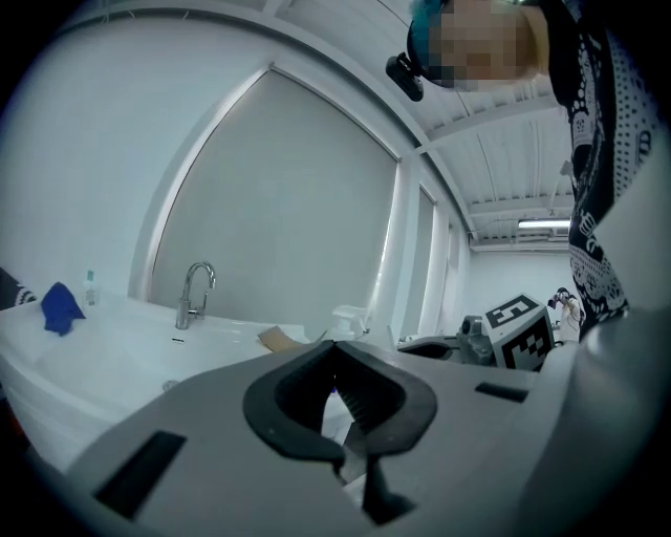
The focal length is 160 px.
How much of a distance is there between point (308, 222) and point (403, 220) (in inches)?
37.51

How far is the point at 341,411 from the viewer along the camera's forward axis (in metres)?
0.278

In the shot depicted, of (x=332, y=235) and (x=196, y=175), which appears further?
(x=332, y=235)

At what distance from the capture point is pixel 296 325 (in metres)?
0.741

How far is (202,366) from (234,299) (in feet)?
1.480

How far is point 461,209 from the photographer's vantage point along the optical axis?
2.319m

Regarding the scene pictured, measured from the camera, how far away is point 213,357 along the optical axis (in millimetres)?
380

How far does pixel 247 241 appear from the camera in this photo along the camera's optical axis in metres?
0.771

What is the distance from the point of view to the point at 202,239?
0.638 m

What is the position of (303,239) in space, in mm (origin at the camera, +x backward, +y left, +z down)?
(-966, 185, -161)

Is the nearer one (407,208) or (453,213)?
(407,208)

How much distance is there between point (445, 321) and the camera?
239.4cm

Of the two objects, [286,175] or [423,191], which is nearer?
[286,175]

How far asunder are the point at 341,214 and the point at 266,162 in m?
0.611

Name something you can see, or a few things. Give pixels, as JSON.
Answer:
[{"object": "ceiling strip light", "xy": [544, 224]}, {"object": "tap", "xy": [184, 313]}]

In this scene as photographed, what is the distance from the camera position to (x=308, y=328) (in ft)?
3.290

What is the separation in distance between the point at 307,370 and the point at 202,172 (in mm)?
1005

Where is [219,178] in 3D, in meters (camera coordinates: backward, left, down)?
(-0.661, 0.595, -0.455)
